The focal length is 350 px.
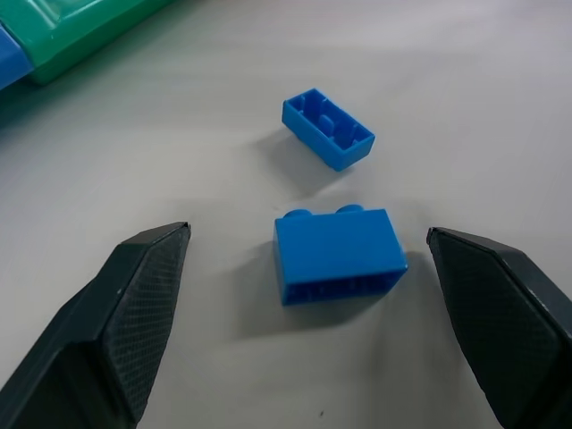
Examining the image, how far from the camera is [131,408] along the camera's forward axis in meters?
0.063

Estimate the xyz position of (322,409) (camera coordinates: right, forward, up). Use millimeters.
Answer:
(8, 80, -44)

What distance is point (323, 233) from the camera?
0.089 meters

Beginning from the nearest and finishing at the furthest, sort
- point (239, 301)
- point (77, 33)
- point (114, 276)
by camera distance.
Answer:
point (114, 276) < point (239, 301) < point (77, 33)

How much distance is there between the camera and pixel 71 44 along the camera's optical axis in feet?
0.431

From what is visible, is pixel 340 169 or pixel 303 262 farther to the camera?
pixel 340 169

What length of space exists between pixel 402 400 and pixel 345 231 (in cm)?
4.2

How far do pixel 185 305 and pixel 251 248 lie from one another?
0.024 m

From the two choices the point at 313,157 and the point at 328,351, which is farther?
the point at 313,157

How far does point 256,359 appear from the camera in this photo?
0.086 meters

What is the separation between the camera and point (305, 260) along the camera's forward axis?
3.33 inches

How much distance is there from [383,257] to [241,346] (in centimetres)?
4.2

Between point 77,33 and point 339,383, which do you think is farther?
point 77,33

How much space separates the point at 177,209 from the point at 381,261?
64 millimetres

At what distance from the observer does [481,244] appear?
79 mm

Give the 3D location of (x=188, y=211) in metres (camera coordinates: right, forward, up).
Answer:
(-0.031, 0.111, 0.001)

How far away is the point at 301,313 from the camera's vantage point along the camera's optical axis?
94mm

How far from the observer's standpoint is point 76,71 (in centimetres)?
15.2

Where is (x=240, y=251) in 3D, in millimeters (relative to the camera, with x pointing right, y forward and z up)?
(-13, 104, -11)

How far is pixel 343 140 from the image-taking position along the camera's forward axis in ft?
0.402

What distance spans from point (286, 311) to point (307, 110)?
0.074m

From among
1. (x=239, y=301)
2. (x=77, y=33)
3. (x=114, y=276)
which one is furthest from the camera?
(x=77, y=33)

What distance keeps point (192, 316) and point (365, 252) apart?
0.156 ft
